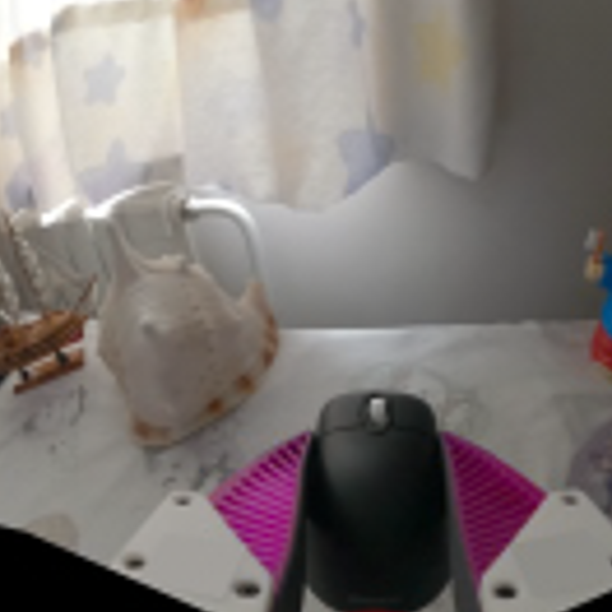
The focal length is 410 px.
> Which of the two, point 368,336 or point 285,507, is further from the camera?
point 368,336
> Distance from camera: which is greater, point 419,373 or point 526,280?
point 526,280
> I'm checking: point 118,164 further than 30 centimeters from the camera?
Yep.
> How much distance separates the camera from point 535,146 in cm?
51.1
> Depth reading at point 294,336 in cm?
47.8
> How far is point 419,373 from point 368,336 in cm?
8.1
